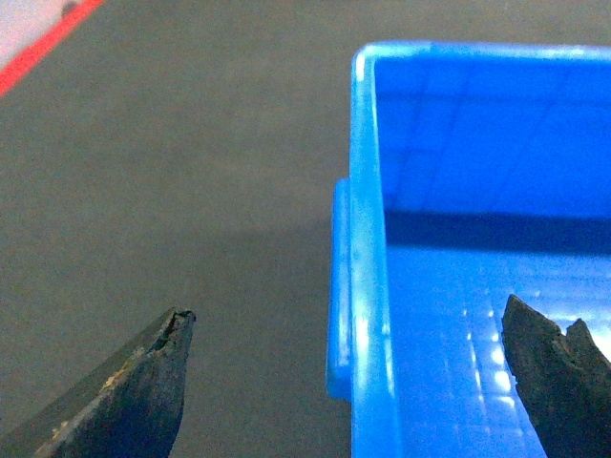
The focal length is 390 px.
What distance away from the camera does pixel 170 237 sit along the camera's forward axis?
368 millimetres

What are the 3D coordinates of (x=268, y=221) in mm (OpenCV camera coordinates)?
(-45, -16, 380)

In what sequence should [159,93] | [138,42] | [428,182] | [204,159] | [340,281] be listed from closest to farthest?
[340,281] < [428,182] < [204,159] < [159,93] < [138,42]

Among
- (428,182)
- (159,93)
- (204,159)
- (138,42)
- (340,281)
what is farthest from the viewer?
(138,42)

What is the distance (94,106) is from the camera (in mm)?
501

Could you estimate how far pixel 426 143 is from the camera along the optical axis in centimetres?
29.6

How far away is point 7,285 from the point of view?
33.4 cm

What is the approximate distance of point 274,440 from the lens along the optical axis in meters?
0.26

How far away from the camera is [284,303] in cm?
32.4

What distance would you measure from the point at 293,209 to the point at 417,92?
0.17 meters

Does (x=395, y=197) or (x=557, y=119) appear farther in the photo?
(x=395, y=197)

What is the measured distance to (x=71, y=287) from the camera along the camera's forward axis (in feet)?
1.09

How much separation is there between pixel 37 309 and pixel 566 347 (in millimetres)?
373

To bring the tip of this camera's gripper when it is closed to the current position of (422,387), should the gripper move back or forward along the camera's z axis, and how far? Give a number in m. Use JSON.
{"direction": "forward", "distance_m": 0.177}

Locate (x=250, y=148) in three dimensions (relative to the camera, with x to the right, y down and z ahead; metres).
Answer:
(-0.074, -0.105, 0.450)

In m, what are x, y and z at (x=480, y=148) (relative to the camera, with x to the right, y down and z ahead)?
(0.129, -0.070, 0.297)

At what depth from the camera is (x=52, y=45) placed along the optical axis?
602mm

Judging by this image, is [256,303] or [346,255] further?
[256,303]

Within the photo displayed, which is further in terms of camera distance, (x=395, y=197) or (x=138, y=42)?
(x=138, y=42)

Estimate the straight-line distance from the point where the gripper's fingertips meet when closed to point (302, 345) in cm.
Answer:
21.2

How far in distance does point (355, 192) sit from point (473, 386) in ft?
0.62

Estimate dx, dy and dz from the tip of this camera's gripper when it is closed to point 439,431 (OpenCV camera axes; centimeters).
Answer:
(7.6, 10.9, 16.0)

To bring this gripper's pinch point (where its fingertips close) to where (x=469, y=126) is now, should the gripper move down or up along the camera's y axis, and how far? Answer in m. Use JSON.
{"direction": "up", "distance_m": 0.105}

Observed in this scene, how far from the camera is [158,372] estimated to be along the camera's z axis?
7.9cm

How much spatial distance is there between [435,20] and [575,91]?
1.611 feet

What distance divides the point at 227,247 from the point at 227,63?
1.143 ft

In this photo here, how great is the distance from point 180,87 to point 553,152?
460 mm
